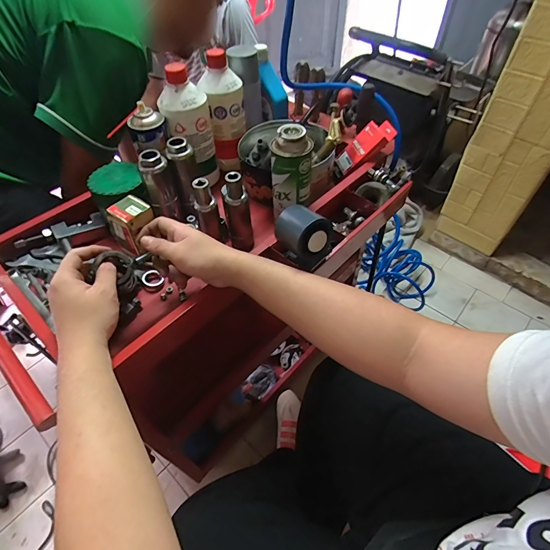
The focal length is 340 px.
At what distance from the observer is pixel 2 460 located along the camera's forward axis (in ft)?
3.27

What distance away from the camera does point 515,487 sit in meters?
0.42

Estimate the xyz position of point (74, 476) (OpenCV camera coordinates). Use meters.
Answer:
(-0.176, 0.177, 0.302)

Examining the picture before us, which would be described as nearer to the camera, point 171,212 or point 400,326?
point 400,326

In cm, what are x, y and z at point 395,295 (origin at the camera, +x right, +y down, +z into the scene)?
(48.3, 8.4, 137.3)

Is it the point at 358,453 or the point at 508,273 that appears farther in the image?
the point at 508,273

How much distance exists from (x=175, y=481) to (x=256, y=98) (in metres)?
1.02

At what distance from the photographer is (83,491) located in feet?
0.97

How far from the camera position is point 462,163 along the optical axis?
1314 millimetres

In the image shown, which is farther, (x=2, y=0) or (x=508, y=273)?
(x=508, y=273)

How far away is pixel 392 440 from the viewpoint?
523 millimetres

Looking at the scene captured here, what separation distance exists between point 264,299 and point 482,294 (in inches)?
51.33

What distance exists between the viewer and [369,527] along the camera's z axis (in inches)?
18.92

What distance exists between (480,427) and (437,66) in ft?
4.25

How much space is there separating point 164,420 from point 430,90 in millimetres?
1448

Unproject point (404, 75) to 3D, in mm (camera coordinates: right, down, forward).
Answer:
(495, -762, 1312)

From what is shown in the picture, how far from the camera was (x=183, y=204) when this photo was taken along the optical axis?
633 mm

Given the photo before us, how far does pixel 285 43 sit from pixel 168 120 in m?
0.24

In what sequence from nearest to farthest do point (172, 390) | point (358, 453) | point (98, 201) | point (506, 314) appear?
point (358, 453), point (98, 201), point (172, 390), point (506, 314)

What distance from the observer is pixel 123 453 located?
322mm

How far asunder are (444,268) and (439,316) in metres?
0.30

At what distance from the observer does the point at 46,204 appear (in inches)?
28.61

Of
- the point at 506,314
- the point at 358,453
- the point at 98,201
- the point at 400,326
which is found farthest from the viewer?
the point at 506,314
